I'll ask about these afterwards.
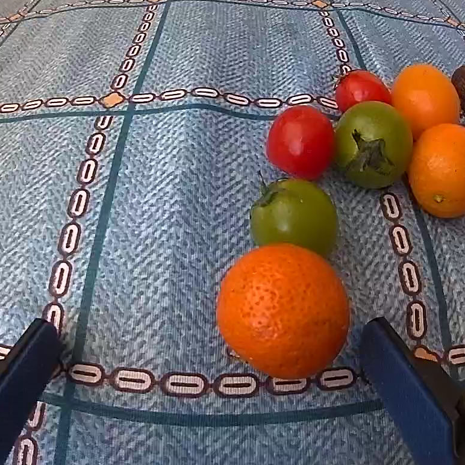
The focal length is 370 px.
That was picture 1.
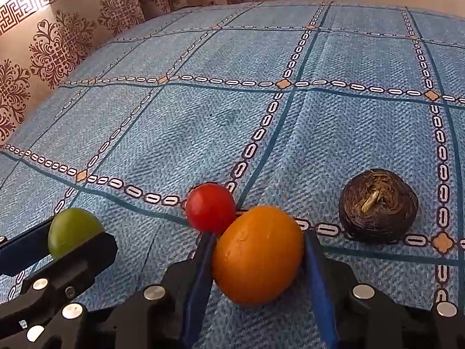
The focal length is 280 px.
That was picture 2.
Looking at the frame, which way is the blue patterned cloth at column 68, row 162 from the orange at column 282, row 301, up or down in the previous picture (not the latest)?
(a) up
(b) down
a
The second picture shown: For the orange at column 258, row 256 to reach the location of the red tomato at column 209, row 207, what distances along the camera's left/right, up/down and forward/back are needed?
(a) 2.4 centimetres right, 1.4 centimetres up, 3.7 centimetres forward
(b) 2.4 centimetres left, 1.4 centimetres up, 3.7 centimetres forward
b
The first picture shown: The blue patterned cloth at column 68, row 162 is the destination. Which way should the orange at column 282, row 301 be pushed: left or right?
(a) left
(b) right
a
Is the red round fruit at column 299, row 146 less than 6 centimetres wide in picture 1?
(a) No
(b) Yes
b
